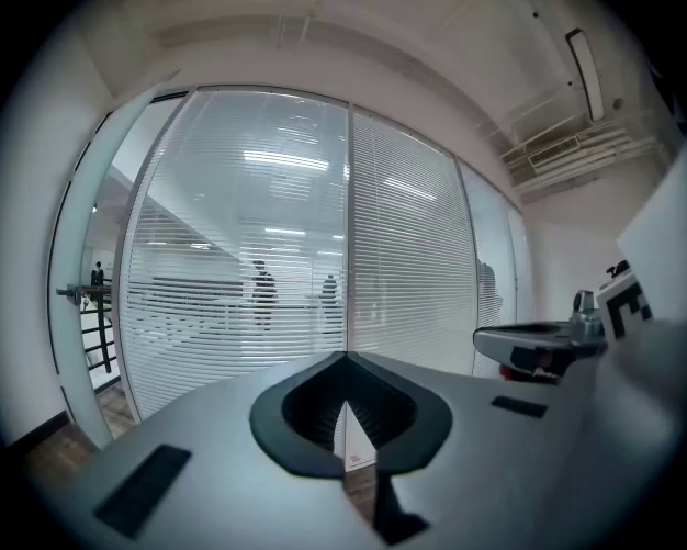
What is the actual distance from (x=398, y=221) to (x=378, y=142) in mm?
551

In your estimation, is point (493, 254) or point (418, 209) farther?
point (493, 254)

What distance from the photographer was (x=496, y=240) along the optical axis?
122.6 cm

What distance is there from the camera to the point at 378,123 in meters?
0.892

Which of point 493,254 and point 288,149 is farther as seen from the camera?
point 493,254

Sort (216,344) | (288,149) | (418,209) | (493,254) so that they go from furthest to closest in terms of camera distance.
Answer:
(493,254) → (418,209) → (288,149) → (216,344)

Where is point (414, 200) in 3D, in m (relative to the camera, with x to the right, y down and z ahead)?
(0.427, -0.454, 0.909)

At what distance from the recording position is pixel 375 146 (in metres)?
0.858

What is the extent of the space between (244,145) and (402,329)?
1202 mm

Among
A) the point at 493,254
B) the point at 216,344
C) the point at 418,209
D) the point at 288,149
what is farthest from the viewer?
the point at 493,254

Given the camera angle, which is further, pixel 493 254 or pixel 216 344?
pixel 493 254

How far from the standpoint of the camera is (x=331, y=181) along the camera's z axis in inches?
29.15

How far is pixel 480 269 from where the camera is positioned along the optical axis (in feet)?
3.528

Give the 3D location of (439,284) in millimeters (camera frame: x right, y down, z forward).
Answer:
(582, 59, 920)

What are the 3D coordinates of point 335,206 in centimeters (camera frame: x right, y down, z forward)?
(-3.8, -31.6, 73.5)

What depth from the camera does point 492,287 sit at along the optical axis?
1131 millimetres

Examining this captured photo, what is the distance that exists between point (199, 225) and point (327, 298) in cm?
61.2

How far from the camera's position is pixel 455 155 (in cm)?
116.6

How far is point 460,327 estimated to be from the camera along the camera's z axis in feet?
3.184

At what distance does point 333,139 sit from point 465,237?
3.683 feet

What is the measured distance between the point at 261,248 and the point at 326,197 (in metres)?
0.372

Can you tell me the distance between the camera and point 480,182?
1242 mm

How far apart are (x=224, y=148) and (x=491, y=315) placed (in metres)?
2.106
